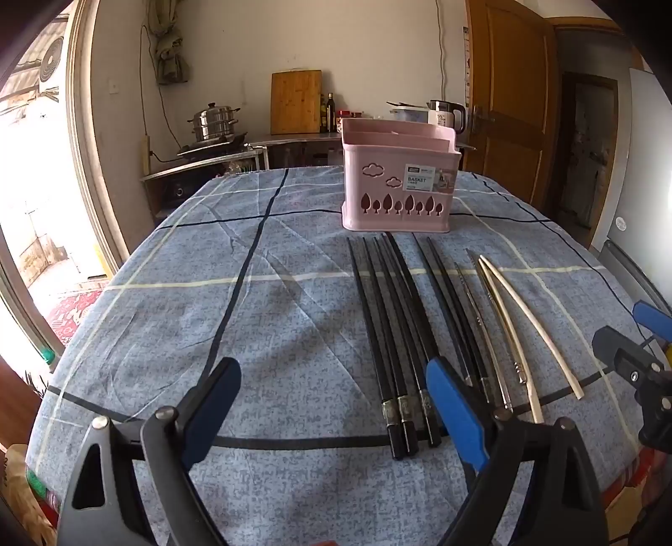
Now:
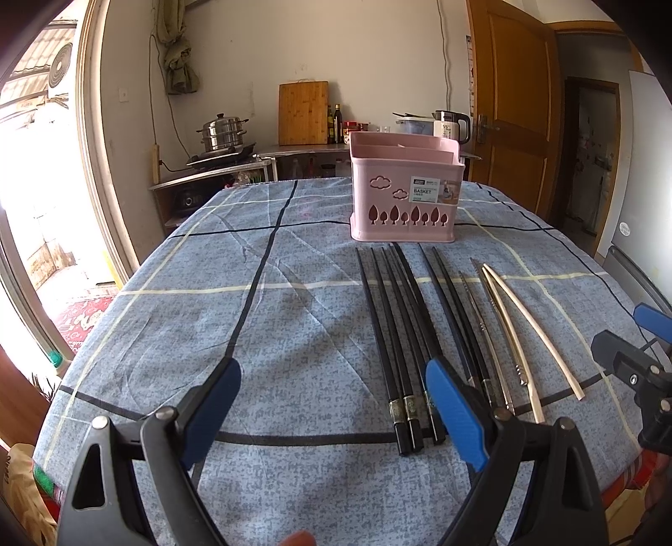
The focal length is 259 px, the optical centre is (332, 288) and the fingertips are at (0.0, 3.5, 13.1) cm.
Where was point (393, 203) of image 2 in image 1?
[386, 191]
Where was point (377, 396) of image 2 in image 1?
[369, 396]
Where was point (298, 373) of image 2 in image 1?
[286, 371]
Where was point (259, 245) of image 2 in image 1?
[247, 236]
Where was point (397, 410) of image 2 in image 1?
[390, 412]
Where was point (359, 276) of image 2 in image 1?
[350, 267]
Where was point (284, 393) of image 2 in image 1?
[271, 393]
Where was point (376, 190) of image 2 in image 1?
[369, 178]
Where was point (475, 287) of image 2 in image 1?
[471, 279]
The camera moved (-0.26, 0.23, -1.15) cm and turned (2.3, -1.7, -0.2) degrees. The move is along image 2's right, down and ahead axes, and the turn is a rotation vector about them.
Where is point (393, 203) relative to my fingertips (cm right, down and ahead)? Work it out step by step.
Same point in image 1: (386, 191)
Lens distortion: small
With the camera's turn undone = (386, 191) rotated by (-2.3, 1.7, 0.2) degrees = (394, 202)
Shift in x = 394 - 393 = 1 px, too small to triangulate
Depth by eye: about 30.6 cm
Right of the camera: about 7.7 cm
Down from the camera: about -10.7 cm
From the fingertips = (right, down, depth) - fingertips = (7.7, -10.7, 30.6) - (0.0, 3.5, 13.1) = (7.7, -14.2, 17.5) cm
Between the fingers? no
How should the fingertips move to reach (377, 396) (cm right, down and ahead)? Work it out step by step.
Same point in image 1: (369, 396)
Lens distortion: small
With the camera's turn undone = (369, 396) rotated by (-2.3, 1.7, 0.2) degrees = (377, 409)
Shift in y = 409 - 396 = 13 px
Pixels from centre = 409 - 288 = 121 px
Depth = (focal length * move down - pixels from centre * move ahead) / shift = (259 * 0.23 - 121 * (-1.15)) / 13 = (59.57 - (-139.15)) / 13 = 198.72 / 13 = 15.3 cm
Right of the camera: about 2.9 cm
Down from the camera: about 6.9 cm
From the fingertips = (right, down, depth) - fingertips = (2.9, 6.9, 15.3) - (0.0, 3.5, 13.1) = (2.9, 3.4, 2.2) cm
Between the fingers? no
